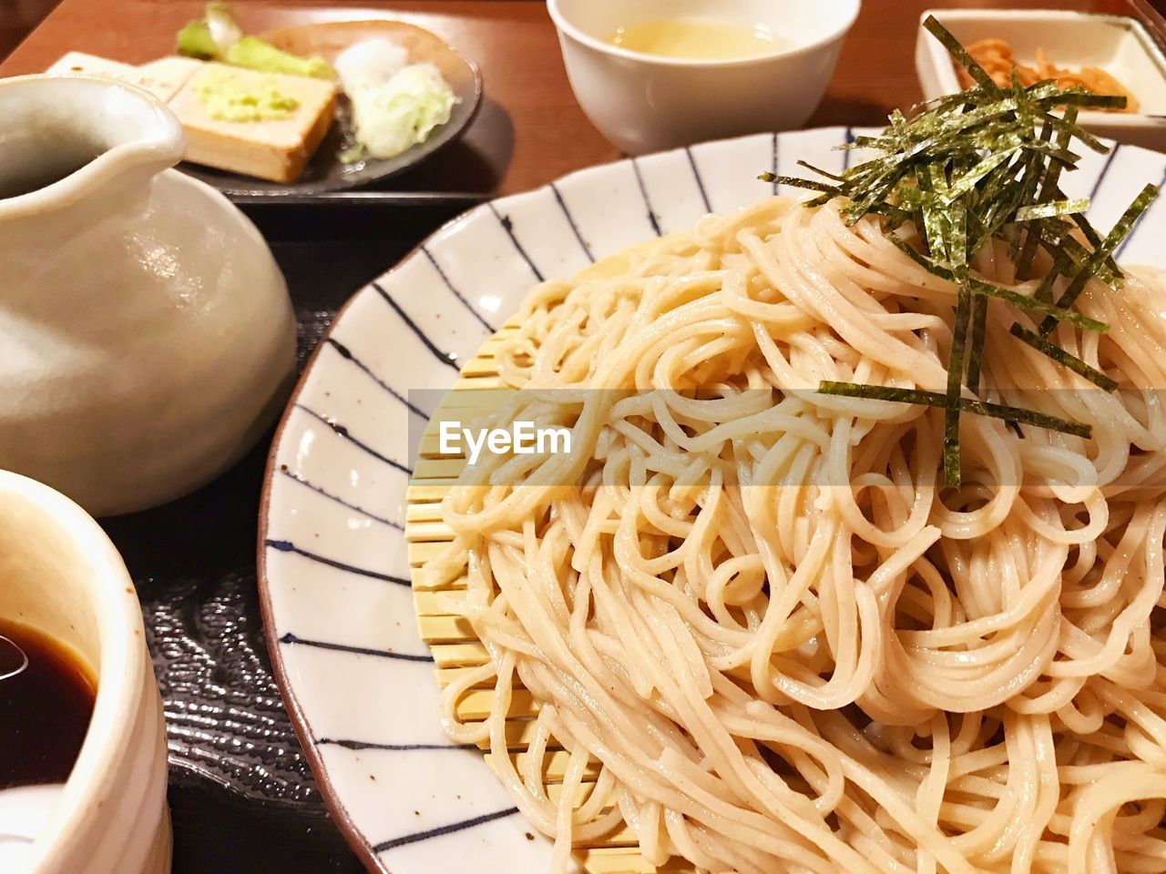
> Which of the shredded cabbage garnish at [400, 108] and the spot at pixel [547, 553] is at the greater distance from the camera?
The shredded cabbage garnish at [400, 108] is further away.
> Which of the spot at pixel [1091, 704] and the tofu slice at [257, 137] is at the greater distance from the camera?
The tofu slice at [257, 137] is further away.
> Which of the spot at pixel [703, 699] and the small round dish of condiment at [342, 129] is at the greater distance from the camera?
The small round dish of condiment at [342, 129] is further away.
> What depth does the camera see the spot at pixel [723, 30] at?
The spot at pixel [723, 30] sits about 434 mm away.
> What distance is there between the small round dish of condiment at [342, 129] and the shredded cabbage garnish at [400, 108]?
Looks like 27 mm.
